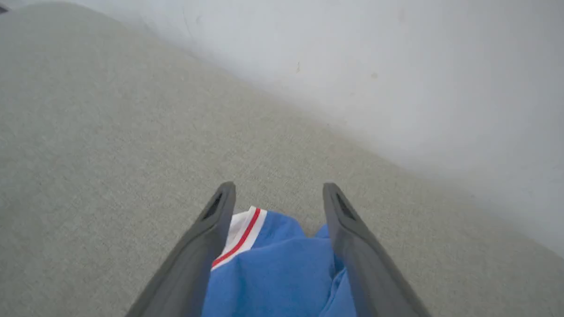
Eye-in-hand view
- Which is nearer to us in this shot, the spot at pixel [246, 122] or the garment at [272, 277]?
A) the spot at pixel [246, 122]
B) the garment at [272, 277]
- B)
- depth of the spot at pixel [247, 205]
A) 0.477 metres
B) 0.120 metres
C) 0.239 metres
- C)
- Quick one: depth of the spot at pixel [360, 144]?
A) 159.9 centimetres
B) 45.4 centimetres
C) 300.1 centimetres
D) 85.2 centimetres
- B)
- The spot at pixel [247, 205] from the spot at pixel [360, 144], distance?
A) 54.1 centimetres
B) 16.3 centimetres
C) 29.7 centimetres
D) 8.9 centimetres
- C)
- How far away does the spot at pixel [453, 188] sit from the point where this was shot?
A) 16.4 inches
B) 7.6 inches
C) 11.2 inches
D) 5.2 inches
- A)
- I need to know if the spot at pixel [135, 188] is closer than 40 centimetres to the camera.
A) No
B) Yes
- B)
